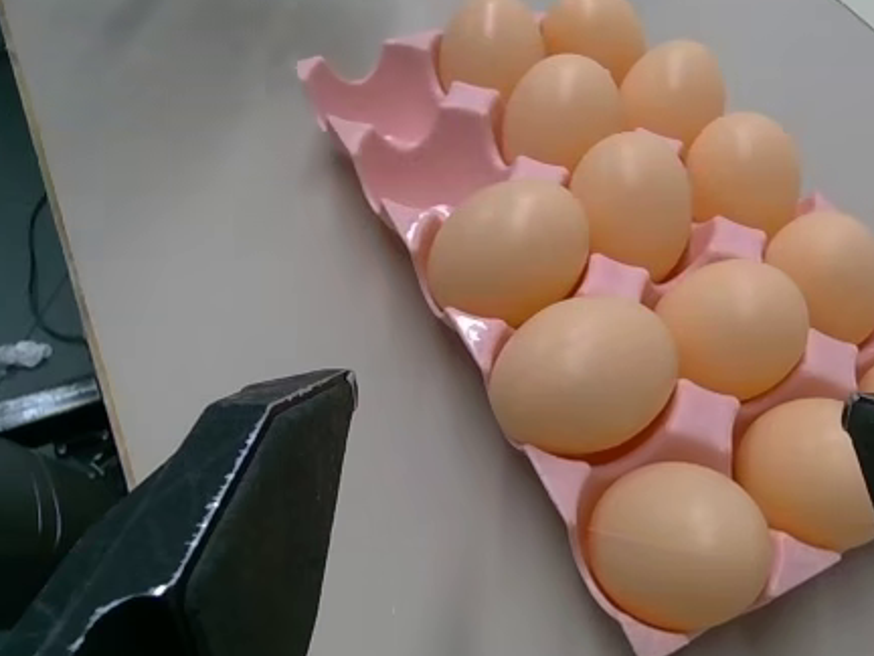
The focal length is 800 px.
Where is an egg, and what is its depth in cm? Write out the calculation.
Pixel: (680, 549)
Edges: (597, 581), (758, 511)
Span in the image = sqrt((758 - 597)^2 + (581 - 511)^2) = 176 px
Actual span: about 4.0 cm
Depth = focal length * actual span / span in the image = 800 * 4.0 / 176 = 18.2 cm
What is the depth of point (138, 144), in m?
0.29
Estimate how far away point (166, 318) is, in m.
0.24
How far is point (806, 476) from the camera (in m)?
0.19
